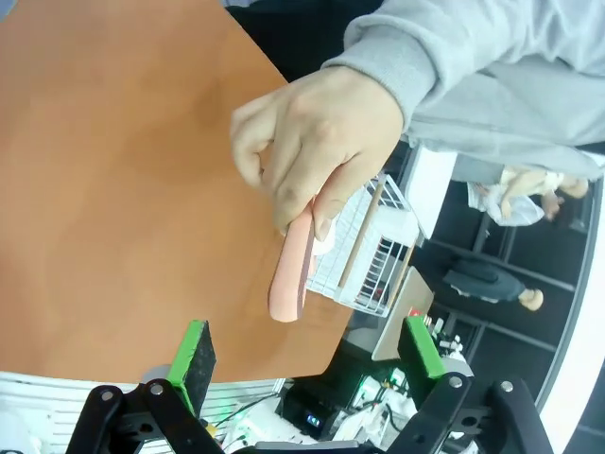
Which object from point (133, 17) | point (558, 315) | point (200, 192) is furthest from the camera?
point (558, 315)

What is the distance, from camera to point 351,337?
283.7 centimetres

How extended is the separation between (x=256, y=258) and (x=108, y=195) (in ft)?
1.10

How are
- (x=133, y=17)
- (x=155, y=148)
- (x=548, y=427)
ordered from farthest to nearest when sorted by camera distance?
1. (x=548, y=427)
2. (x=155, y=148)
3. (x=133, y=17)

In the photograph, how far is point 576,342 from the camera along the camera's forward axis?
3214mm

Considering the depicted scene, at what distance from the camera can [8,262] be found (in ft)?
0.95

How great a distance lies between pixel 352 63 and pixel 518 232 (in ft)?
16.52

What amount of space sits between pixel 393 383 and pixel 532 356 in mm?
2632

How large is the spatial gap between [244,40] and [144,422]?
1.754ft

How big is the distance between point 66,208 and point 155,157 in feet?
0.46

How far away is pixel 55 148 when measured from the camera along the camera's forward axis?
0.31 m

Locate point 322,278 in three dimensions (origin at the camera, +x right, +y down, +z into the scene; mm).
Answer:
(57, 124, 909)

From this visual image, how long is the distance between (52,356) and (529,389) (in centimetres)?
498.6

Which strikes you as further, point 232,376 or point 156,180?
point 232,376

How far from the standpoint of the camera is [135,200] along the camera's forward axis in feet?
1.39

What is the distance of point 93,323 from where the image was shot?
0.41 meters

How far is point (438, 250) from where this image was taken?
489.3 cm

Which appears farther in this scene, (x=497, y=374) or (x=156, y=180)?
(x=497, y=374)

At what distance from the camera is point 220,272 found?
59.7 centimetres

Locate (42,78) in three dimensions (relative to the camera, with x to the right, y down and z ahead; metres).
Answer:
(-0.283, -0.167, 0.268)

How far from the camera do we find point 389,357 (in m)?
2.14

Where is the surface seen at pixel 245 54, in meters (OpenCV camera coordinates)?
(-0.090, -0.286, 0.495)
